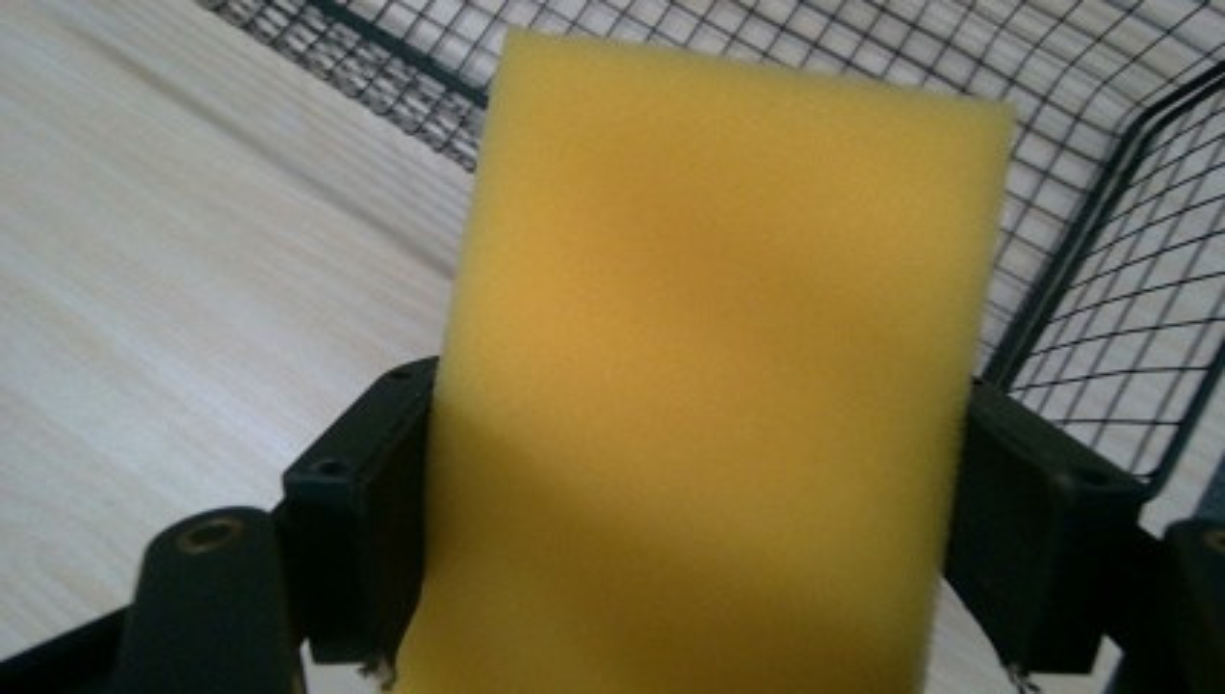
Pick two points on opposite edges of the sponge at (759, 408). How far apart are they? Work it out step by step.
Actual size ~ 6.6 cm
Edges: (442, 357), (961, 441)
Apparent size = sqrt((961 - 442)**2 + (441 - 357)**2) = 526 px
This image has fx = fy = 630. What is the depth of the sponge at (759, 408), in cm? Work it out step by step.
Depth = focal length * actual size / apparent size = 630 * 6.6 / 526 = 7.9 cm
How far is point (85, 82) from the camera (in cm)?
23.2
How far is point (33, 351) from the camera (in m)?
0.219
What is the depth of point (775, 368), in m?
0.076
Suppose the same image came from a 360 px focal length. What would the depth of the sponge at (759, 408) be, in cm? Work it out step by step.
Depth = focal length * actual size / apparent size = 360 * 6.6 / 526 = 4.5 cm
